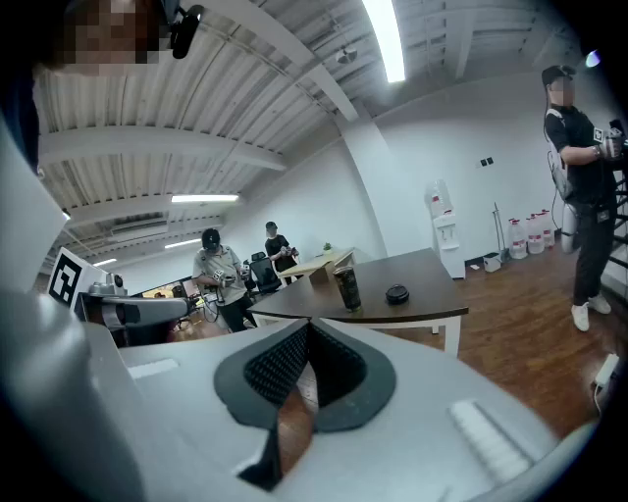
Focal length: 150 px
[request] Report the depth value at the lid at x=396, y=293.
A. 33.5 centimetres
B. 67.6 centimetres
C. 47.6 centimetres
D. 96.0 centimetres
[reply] C
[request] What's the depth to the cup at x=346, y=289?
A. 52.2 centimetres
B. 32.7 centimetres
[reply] A
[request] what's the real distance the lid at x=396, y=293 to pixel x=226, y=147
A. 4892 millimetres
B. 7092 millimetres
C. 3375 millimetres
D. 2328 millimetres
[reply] D
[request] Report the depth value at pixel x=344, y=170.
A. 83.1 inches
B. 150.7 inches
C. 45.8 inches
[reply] A
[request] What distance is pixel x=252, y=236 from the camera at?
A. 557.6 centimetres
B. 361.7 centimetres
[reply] B
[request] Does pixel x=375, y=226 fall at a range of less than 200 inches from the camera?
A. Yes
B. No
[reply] A
